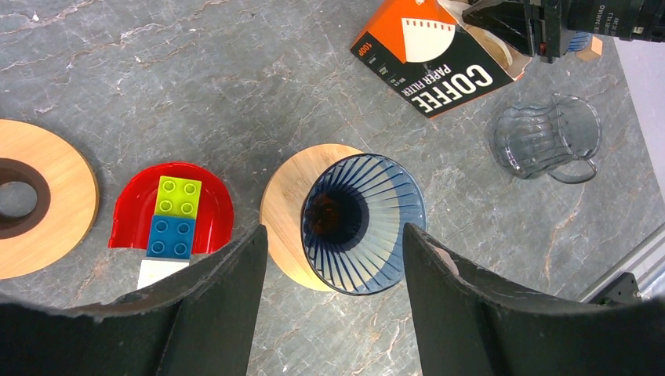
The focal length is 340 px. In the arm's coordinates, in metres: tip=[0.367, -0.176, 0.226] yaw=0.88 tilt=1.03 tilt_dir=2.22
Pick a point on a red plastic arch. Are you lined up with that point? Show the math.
Red plastic arch: pixel (135, 204)
Where the gripper would land if it went straight down: (280, 228)
Offset right in the picture ≈ -0.110 m
Offset up in the picture ≈ 0.021 m
Picture right, in the arm's axes = (cos(yaw), sin(yaw)) = (cos(0.88), sin(0.88)) = (0.637, 0.771)
Picture up, in the arm's axes = (-sin(yaw), cos(yaw)) = (-0.771, 0.637)
Move = offset right · picture right + offset up · picture up = -0.110 · (0.637, 0.771) + 0.021 · (-0.771, 0.637) = (-0.086, -0.071) m
Target = tip + move = (0.367, -0.176) + (-0.086, -0.071) = (0.281, -0.247) m
Length of the move = √((-0.086)² + (-0.071)²) = 0.112 m
Lined up (within 0.02 m)? 0.112 ≥ 0.02, so no
